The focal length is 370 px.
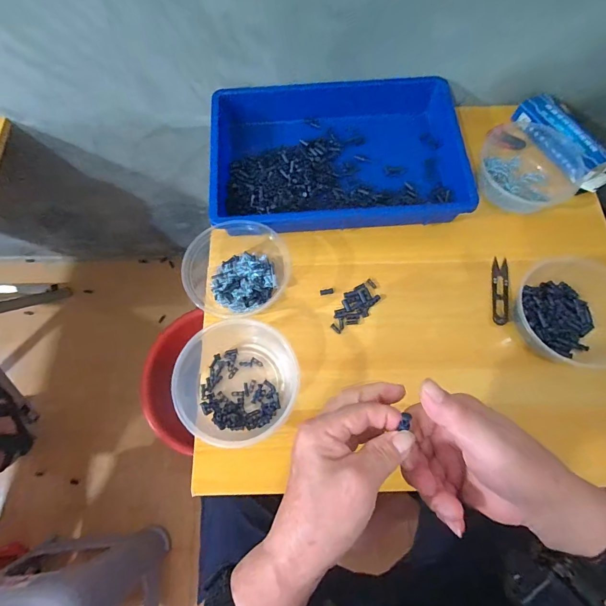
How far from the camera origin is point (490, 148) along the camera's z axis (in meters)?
0.60

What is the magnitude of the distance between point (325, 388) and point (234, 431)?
0.12m

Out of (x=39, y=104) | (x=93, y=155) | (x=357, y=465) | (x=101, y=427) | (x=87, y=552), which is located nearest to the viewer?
(x=357, y=465)

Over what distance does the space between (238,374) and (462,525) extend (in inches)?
11.81

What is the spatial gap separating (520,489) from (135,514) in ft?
3.09

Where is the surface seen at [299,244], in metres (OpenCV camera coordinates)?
(-0.005, -0.085, 0.540)

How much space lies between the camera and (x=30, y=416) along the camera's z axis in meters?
0.94

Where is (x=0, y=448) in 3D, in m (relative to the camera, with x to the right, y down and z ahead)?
(-0.693, 0.333, 0.849)

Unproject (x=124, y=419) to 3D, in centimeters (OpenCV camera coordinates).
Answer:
(-51.4, 33.6, 107.0)

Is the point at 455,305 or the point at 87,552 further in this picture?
the point at 87,552

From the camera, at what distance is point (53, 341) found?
1.06 metres

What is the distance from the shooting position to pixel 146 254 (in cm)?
113.6

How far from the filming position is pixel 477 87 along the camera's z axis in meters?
0.61

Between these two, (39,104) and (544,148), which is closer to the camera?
(544,148)

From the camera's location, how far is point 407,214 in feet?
1.73

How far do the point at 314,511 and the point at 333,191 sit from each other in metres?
0.45

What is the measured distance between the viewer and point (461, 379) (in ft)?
1.58

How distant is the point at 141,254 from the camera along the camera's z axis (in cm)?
113.9

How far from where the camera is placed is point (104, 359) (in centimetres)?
109.8

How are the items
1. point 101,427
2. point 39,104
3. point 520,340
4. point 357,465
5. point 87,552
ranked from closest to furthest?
point 357,465
point 520,340
point 39,104
point 87,552
point 101,427

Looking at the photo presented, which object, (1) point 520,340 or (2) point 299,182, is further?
(2) point 299,182

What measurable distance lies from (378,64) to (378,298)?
1.239 ft

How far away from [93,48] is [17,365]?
0.85 m
